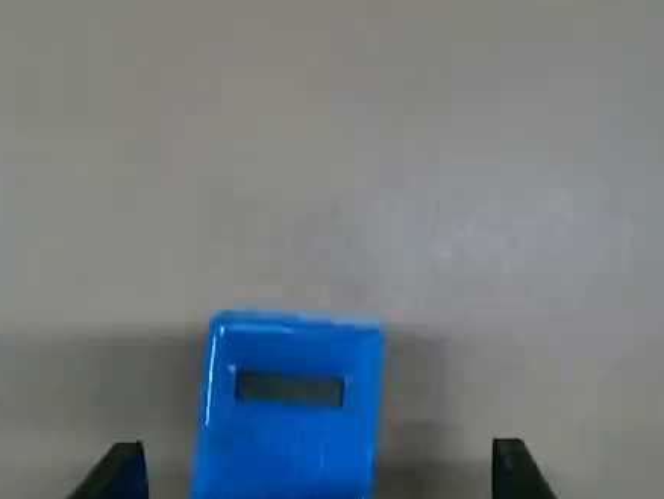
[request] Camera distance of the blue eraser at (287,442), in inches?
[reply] It's roughly 6.3 in from the lens.
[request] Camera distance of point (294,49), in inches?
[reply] It's roughly 8.2 in from the lens.
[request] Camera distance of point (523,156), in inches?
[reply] It's roughly 7.8 in from the lens.
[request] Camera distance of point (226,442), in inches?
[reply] It's roughly 6.3 in from the lens.
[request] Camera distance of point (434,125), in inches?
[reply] It's roughly 7.9 in from the lens.
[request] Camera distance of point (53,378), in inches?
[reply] It's roughly 8.0 in from the lens.
